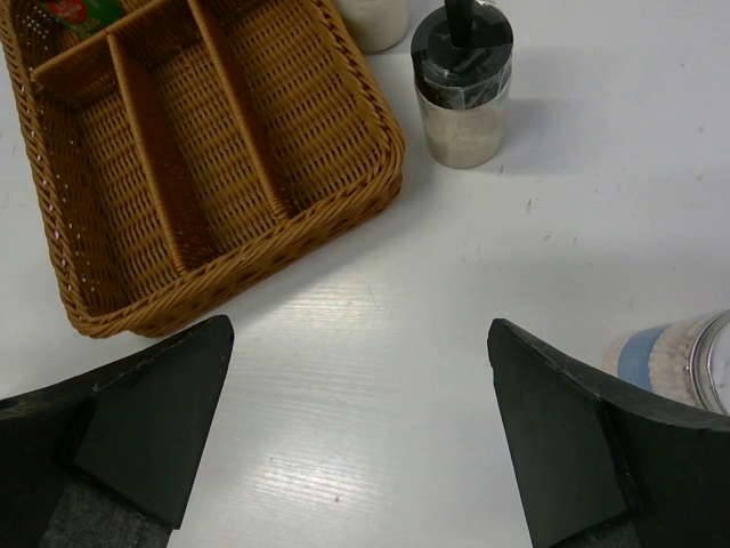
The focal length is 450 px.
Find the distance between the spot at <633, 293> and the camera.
Roughly 318 millimetres.
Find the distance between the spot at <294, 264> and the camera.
Roughly 379 millimetres.
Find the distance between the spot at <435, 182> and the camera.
Roughly 368 millimetres.
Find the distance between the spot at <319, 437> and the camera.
Roughly 345 millimetres.
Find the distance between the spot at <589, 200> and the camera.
Roughly 338 millimetres.
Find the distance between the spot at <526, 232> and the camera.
Roughly 344 millimetres.
